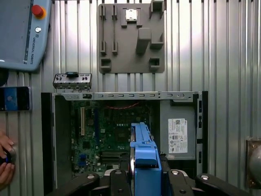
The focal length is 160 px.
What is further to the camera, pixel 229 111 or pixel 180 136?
pixel 229 111

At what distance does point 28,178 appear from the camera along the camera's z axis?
524mm

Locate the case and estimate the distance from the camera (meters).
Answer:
(122, 96), 0.343 meters

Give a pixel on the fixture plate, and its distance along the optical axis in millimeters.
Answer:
[130,41], 507 millimeters

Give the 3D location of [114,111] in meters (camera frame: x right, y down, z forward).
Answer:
(-0.049, 0.036, 0.498)

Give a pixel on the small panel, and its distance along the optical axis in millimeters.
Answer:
[72, 80], 384 millimeters

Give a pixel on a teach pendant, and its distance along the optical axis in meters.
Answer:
[20, 36], 0.481 meters

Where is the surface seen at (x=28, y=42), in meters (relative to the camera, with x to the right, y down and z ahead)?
(-0.306, -0.172, 0.478)

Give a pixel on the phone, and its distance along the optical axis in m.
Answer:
(14, 98), 0.503 m

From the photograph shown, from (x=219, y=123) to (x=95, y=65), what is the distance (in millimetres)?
442

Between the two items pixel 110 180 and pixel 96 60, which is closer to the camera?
pixel 110 180

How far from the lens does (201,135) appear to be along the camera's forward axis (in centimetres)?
35.0

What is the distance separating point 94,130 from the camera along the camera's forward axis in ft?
1.64

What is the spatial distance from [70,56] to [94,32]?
109mm

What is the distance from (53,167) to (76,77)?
0.21m

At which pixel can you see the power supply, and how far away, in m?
(177, 135), 0.360 m

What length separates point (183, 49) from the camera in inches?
20.21

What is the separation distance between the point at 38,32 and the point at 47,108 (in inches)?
10.65

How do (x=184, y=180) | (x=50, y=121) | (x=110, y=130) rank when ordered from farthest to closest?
(x=110, y=130)
(x=50, y=121)
(x=184, y=180)

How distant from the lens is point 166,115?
1.180 ft

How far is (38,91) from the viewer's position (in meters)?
0.52

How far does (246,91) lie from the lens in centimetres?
51.5

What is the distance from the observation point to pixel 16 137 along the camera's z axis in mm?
520
